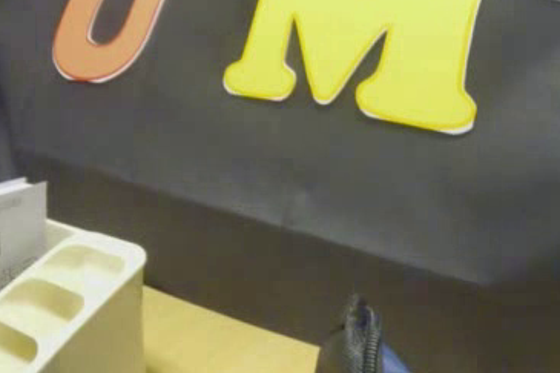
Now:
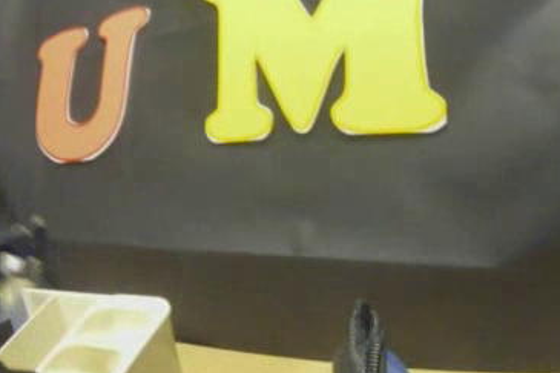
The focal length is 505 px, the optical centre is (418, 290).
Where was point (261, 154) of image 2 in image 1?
[274, 115]
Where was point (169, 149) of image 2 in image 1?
[182, 89]
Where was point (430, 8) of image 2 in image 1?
[486, 8]
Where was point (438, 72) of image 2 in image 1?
[476, 76]
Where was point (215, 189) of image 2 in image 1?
[218, 140]
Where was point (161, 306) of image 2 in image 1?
[138, 255]
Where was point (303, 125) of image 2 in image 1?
[324, 96]
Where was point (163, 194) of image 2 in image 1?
[164, 137]
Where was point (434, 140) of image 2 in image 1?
[455, 143]
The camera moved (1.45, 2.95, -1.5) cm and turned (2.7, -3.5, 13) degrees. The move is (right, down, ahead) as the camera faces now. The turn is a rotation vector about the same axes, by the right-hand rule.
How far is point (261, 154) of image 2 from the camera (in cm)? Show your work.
In image 1: (274, 115)
Lens distortion: too large to triangulate
Depth by eye ≈ 65.4 cm
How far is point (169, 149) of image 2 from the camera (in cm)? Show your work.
In image 1: (182, 89)
Lens distortion: too large to triangulate
Depth by eye ≈ 68.7 cm
